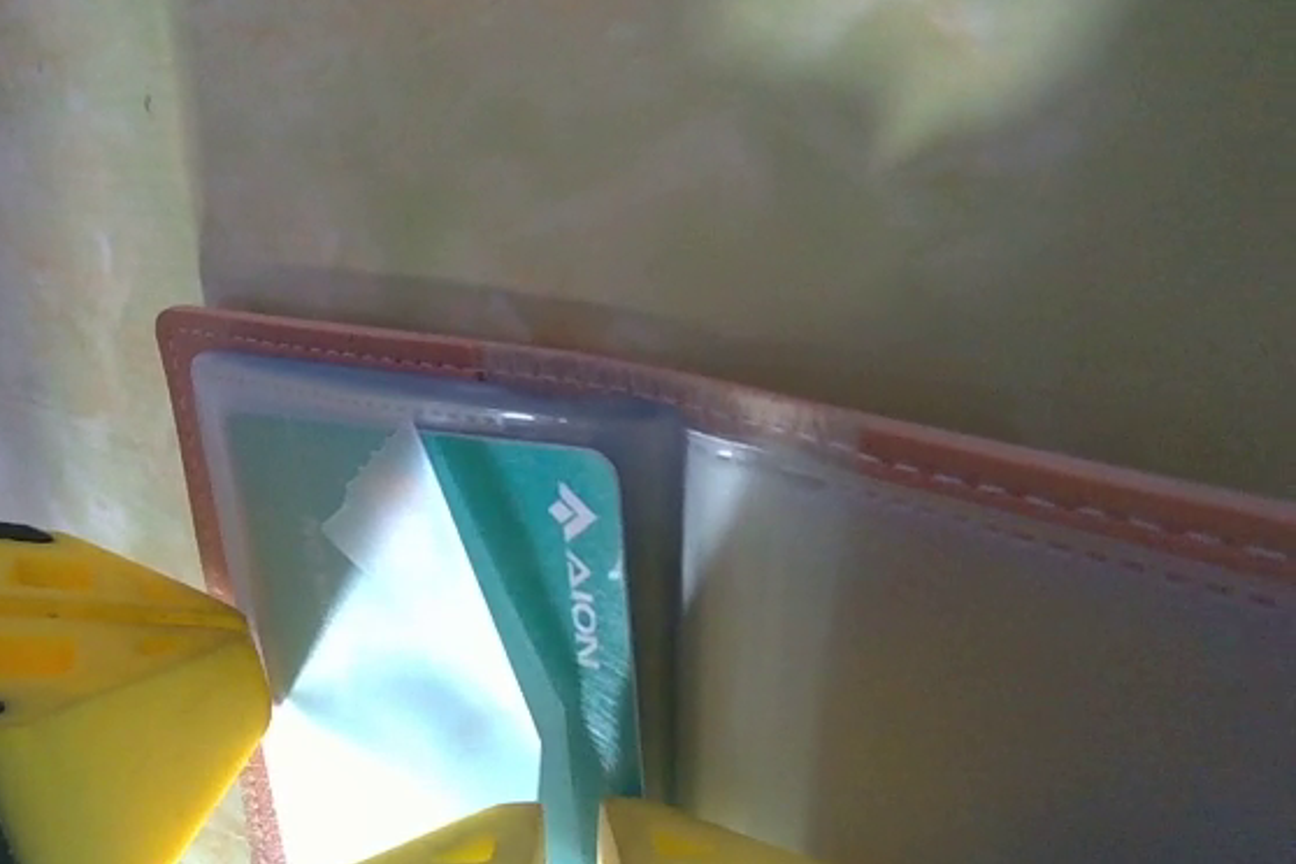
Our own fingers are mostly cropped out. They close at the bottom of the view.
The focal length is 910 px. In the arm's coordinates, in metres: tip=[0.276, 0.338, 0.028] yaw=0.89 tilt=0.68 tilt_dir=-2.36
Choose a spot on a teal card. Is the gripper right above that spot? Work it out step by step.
Teal card: pixel (558, 553)
Going straight down, the gripper lands at: (622, 800)
Gap right in the image ≈ -0.006 m
Gap up in the image ≈ 0.028 m
Image right, in the arm's axes = (cos(yaw), sin(yaw)) = (cos(0.89), sin(0.89)) = (0.629, 0.777)
Image up, in the arm's axes = (-sin(yaw), cos(yaw)) = (-0.777, 0.629)
Move = gap right × image right + gap up × image up = -0.006 × (0.629, 0.777) + 0.028 × (-0.777, 0.629) = (-0.026, 0.013) m
Goal = tip + move = (0.276, 0.338) + (-0.026, 0.013) = (0.250, 0.351) m
Length of the move = √((-0.026)² + 0.013²) = 0.029 m
Lined up (within 0.02 m)? 0.029 ≥ 0.02, so no
